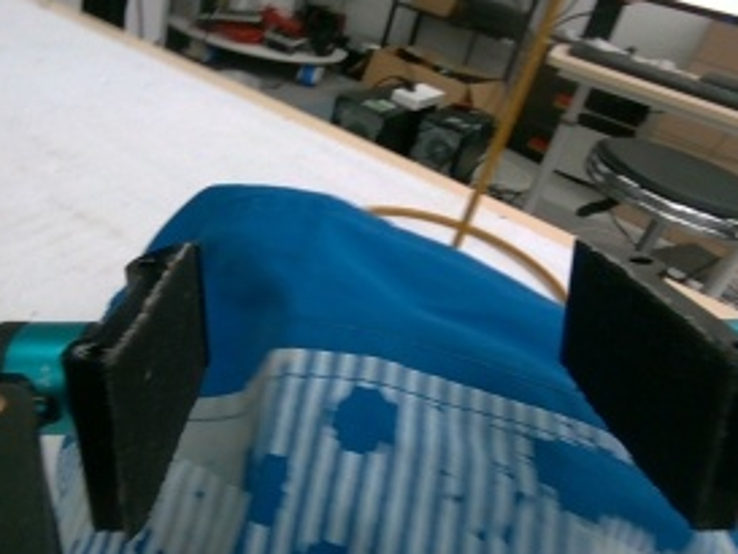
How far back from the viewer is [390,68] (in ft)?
8.701

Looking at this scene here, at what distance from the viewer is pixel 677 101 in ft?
4.176

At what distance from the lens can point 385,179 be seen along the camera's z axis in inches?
17.60

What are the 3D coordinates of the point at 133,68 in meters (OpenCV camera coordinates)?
(-0.212, -0.188, 0.508)

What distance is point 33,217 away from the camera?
0.280 m

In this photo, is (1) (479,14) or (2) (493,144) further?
(1) (479,14)

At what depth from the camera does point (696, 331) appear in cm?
7.6

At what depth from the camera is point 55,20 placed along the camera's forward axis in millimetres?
570

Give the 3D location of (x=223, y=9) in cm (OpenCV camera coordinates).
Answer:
(-74.2, -136.1, 288.7)

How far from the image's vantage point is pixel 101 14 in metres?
1.334

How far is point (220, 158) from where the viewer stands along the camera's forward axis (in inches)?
15.67

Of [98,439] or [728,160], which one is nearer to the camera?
[98,439]

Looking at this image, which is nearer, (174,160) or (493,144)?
(493,144)

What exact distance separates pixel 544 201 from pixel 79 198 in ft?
7.301

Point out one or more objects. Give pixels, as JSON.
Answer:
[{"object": "cap", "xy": [387, 341]}]

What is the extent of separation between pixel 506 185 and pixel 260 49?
1311 mm

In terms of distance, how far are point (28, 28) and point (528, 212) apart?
1.567 meters

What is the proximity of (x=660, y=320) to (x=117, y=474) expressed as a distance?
72 millimetres
